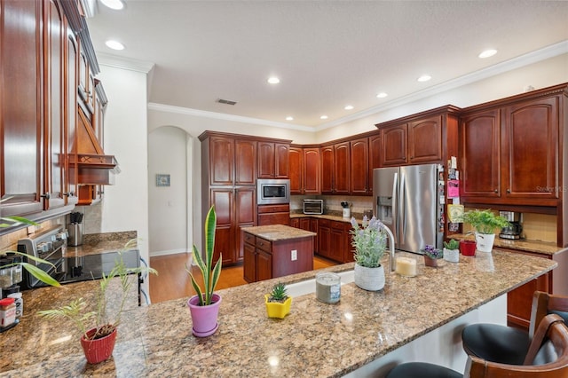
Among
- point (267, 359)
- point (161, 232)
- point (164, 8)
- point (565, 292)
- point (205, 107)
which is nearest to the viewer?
point (267, 359)

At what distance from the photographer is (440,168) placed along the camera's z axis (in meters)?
3.08

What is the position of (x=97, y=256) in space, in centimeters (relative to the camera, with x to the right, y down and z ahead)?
(-159, 58, 222)

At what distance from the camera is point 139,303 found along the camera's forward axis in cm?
175

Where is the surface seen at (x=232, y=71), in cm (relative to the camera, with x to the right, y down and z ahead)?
(-63, -144, 319)

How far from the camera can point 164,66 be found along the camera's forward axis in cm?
304

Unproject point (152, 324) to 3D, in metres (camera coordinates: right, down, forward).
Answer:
(-0.52, 0.54, 1.03)

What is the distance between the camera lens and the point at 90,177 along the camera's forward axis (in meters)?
1.48

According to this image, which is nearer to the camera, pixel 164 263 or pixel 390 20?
pixel 390 20

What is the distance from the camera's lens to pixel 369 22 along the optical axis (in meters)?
2.27

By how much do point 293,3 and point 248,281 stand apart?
10.8ft

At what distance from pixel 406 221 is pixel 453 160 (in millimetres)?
930

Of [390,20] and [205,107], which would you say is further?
[205,107]

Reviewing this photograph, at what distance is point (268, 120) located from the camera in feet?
18.2

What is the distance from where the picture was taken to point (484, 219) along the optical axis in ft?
6.72

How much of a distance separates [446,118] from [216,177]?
349 centimetres

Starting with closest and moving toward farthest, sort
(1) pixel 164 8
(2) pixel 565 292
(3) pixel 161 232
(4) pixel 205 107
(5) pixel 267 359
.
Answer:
(5) pixel 267 359 → (1) pixel 164 8 → (2) pixel 565 292 → (4) pixel 205 107 → (3) pixel 161 232

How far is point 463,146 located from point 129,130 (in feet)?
13.0

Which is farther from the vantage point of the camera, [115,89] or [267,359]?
[115,89]

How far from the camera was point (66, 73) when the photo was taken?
129 cm

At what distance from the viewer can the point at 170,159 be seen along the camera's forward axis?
5605 millimetres

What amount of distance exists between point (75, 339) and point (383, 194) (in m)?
3.59

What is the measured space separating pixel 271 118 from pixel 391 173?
9.21ft
